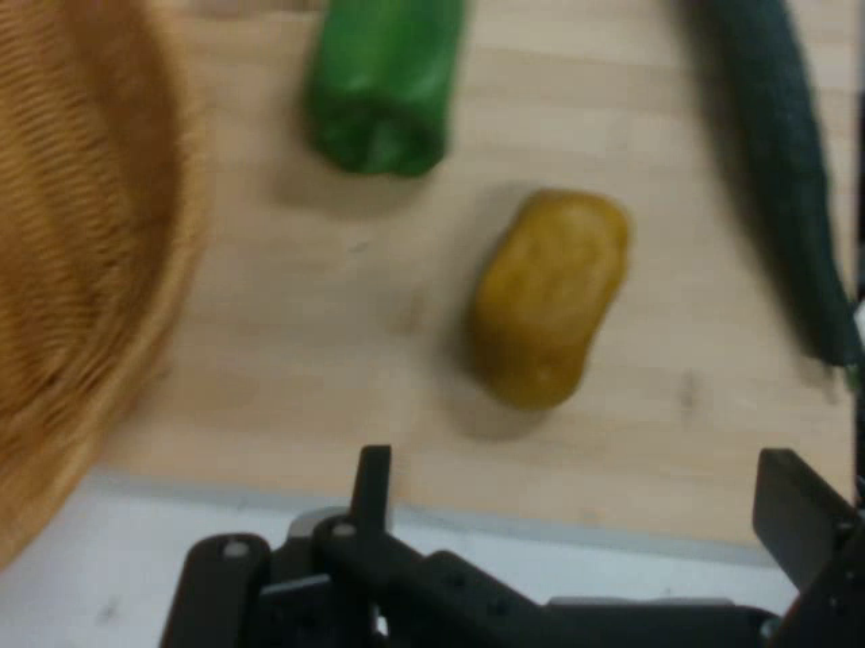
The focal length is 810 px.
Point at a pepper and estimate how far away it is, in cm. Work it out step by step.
Pixel: (380, 84)
Edge pixels: (304, 79), (453, 90)
Size in pixels = √((453 − 304)² + (90 − 79)²) = 149 px
Physical size ≈ 5.8 cm
Distance from the camera = focal length × physical size / size in pixels = 810 × 5.8 / 149 = 31.5 cm
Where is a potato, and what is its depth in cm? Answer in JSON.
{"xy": [550, 299], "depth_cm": 32.0}
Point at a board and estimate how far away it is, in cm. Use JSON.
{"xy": [337, 339], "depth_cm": 35.5}
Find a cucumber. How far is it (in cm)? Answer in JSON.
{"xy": [785, 150], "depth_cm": 36.1}
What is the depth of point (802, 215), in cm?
35.9
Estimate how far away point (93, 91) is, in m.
0.334
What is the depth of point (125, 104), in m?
0.325
